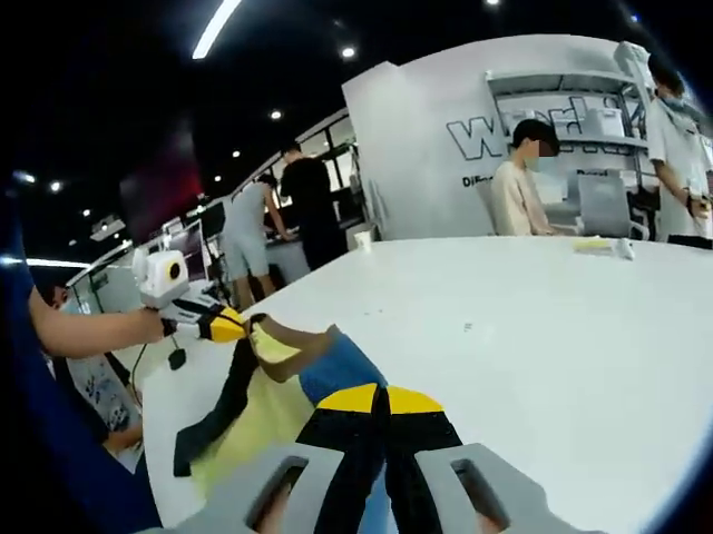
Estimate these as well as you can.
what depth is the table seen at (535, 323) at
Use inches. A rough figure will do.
13 inches from the camera.
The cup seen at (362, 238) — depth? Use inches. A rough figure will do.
I'd say 42 inches.
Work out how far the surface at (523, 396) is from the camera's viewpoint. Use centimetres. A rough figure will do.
Roughly 22 centimetres from the viewpoint.
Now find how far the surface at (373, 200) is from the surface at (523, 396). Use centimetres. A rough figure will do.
approx 262 centimetres
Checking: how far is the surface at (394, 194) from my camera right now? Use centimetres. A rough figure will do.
The surface at (394, 194) sits about 264 centimetres away.
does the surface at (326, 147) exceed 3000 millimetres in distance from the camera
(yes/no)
yes
